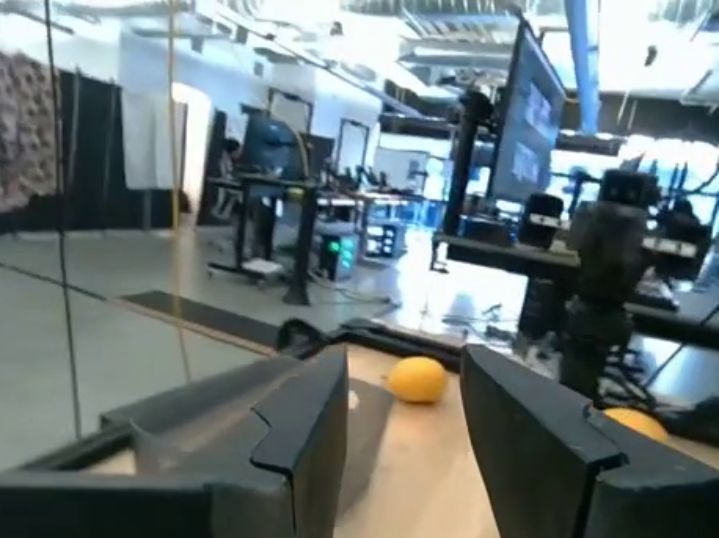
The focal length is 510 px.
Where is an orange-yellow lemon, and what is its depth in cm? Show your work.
Location: (415, 378)
Edge pixels: (386, 379), (446, 379)
Size in pixels = 446 − 386 = 60 px
Actual size ≈ 7.5 cm
Depth = focal length × actual size ÷ size in pixels = 510 × 7.5 ÷ 60 = 63.8 cm
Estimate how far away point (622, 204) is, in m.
0.559
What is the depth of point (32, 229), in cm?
470.8
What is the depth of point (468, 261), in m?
1.389
